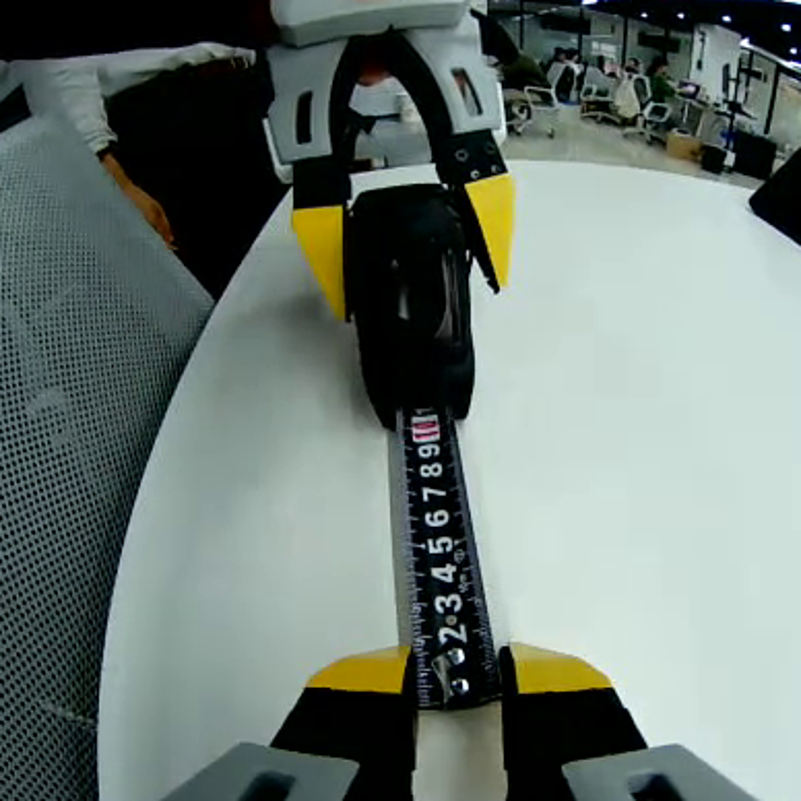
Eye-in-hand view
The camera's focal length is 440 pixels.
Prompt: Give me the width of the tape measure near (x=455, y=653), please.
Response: around 22 mm

